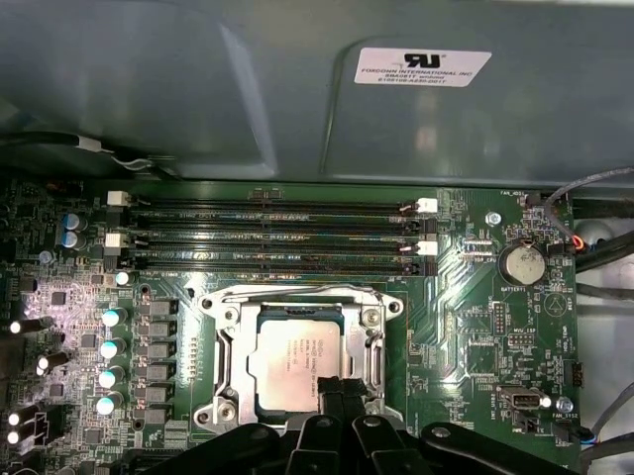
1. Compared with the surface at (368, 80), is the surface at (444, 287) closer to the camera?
no
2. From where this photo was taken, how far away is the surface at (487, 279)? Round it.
0.20 m
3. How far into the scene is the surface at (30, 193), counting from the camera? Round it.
0.20 m
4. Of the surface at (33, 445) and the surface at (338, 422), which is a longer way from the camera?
the surface at (33, 445)
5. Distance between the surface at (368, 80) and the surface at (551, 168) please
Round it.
0.12 m
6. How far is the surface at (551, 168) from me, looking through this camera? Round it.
0.18 m
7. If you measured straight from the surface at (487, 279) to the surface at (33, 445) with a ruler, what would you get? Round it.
0.23 m
